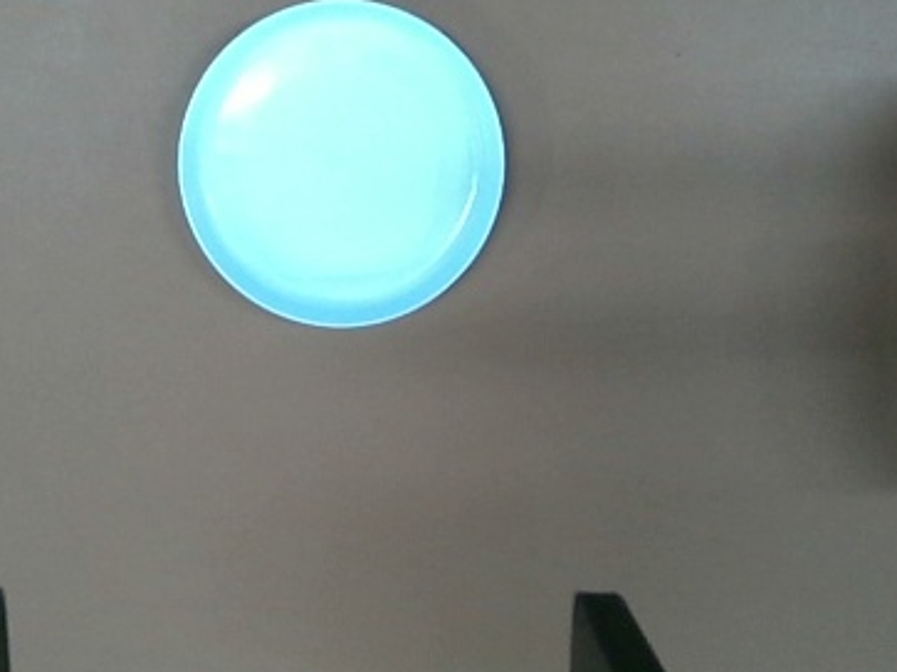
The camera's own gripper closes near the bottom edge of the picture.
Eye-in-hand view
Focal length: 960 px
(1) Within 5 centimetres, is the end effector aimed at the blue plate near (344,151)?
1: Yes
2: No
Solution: 2
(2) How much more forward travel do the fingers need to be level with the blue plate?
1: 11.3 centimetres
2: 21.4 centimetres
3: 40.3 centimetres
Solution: 3
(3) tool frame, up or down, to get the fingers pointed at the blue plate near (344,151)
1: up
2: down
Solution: 1
